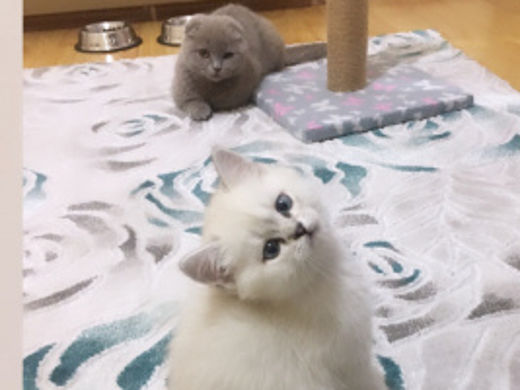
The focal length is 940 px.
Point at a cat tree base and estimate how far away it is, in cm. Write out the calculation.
Position in the image: (357, 106)
Opposite edges: (256, 104), (470, 94)
Span in the image = √((470 − 256)² + (104 − 94)²) = 214 px
Physical span ≈ 29.9 cm
Distance = focal length × physical span / span in the image = 940 × 29.9 / 214 = 131.3 cm
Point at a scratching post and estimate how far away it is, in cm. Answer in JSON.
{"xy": [351, 61], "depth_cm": 132.5}
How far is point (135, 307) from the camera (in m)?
0.927
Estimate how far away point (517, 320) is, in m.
0.886
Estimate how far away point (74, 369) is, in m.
0.857
